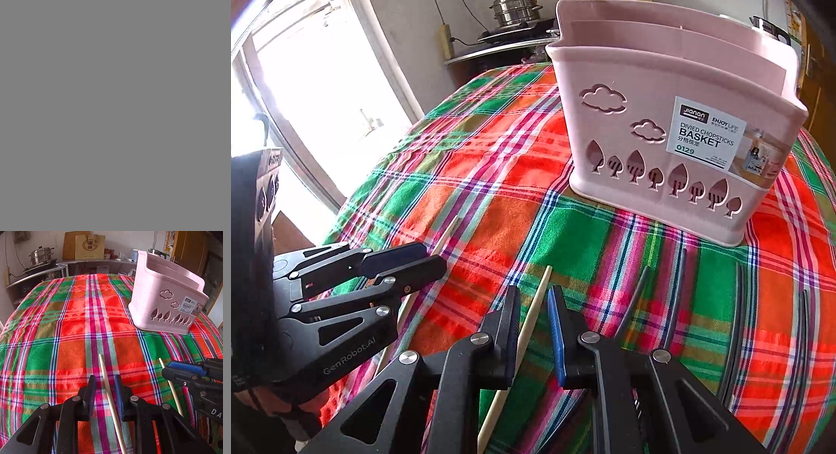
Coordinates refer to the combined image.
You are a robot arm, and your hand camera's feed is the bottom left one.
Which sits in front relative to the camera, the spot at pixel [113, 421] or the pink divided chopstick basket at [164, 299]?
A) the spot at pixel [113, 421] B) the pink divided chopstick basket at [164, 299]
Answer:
A
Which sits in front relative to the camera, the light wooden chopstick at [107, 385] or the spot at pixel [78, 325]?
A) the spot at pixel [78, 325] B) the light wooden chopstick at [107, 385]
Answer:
B
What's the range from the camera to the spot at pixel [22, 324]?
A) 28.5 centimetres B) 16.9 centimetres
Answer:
B
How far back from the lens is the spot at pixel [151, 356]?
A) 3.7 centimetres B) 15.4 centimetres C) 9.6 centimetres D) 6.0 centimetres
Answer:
B
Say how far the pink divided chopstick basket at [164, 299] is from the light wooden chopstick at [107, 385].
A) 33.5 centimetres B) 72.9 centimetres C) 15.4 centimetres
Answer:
C
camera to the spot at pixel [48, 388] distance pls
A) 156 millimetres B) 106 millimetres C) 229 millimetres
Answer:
B
